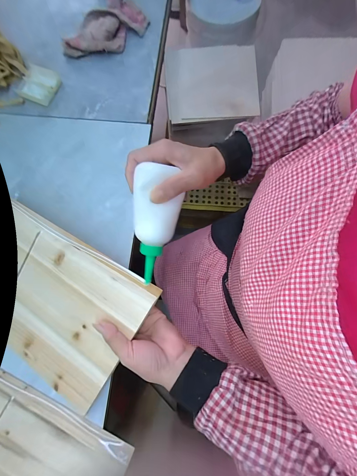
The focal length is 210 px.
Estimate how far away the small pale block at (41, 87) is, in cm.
44.1
